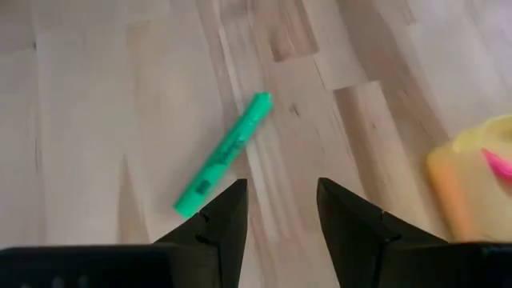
**Question:** Let me know the length of the green marker. [mm]
**Answer:** I make the green marker about 117 mm.

**Question:** Quick one: depth of the green marker in mm?
**Answer:** The camera is 201 mm from the green marker.

**Question:** how wide would u say the green marker is
[mm]
**Answer:** Just about 17 mm.

